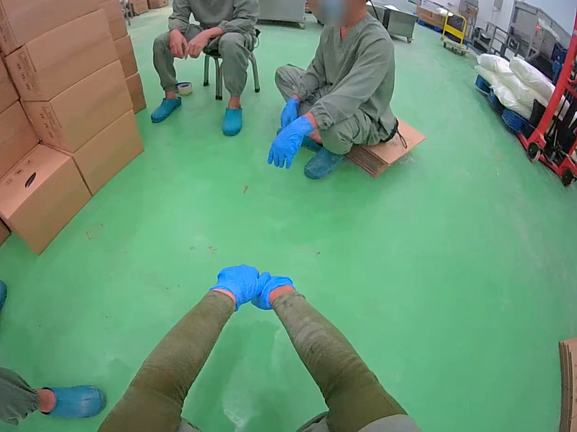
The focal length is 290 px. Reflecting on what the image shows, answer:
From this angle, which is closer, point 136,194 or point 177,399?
point 177,399

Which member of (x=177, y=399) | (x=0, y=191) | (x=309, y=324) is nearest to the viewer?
(x=177, y=399)

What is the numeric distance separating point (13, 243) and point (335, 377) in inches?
53.12

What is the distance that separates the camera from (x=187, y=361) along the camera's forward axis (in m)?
0.322

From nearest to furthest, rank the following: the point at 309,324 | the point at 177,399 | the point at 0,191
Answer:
the point at 177,399, the point at 309,324, the point at 0,191

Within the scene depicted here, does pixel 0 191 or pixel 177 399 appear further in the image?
pixel 0 191

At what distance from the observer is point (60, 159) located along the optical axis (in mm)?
826

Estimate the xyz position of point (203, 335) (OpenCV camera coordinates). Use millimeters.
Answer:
(-119, 173, 372)

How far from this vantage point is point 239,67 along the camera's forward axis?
1.197 meters

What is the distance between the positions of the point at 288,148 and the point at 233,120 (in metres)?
0.634

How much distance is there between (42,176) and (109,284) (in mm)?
522

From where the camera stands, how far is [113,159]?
1081 mm

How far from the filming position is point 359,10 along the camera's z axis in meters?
0.839

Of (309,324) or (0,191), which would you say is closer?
(309,324)

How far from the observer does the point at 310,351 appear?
38.2cm

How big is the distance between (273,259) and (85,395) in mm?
773

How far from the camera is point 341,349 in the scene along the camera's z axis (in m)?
0.354

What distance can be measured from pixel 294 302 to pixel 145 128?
138.1cm

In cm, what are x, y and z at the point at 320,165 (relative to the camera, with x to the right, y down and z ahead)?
(14.3, -21.7, 122.4)

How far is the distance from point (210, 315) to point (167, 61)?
1404 mm

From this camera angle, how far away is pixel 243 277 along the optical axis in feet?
1.886

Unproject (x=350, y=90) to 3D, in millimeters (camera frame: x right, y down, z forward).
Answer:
(216, -405, 849)

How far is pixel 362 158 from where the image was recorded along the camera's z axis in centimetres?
125.5
